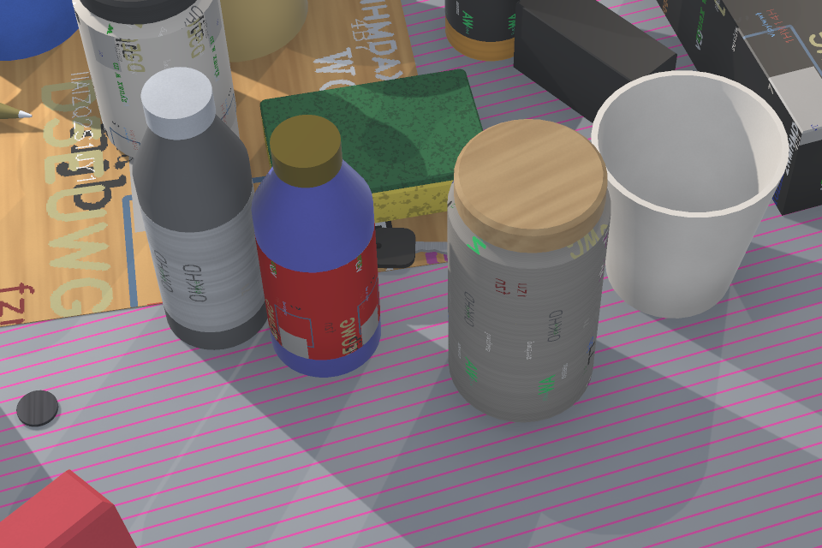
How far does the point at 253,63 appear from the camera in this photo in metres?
0.925

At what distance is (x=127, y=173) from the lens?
878 millimetres

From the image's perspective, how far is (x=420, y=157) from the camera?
33.05 inches

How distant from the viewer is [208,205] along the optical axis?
2.378ft

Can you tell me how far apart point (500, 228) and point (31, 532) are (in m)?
0.252

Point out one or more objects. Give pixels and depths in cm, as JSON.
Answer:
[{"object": "bottle", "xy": [198, 213], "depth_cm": 72.6}]

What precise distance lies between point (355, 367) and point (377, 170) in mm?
103

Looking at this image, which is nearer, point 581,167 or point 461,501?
point 581,167

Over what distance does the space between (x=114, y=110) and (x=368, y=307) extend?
183mm

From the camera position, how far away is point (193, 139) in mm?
708

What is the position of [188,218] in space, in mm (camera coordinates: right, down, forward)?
(-97, -24, 728)

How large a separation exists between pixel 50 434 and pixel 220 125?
0.575ft

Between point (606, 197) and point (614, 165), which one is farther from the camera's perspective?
point (614, 165)

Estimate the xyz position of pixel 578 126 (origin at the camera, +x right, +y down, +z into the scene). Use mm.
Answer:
(90, -79, 892)

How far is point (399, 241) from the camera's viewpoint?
843 millimetres

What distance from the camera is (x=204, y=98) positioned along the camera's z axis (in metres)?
0.700

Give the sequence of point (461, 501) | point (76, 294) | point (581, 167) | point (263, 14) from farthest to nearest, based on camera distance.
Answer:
1. point (263, 14)
2. point (76, 294)
3. point (461, 501)
4. point (581, 167)

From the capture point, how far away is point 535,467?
76.6cm
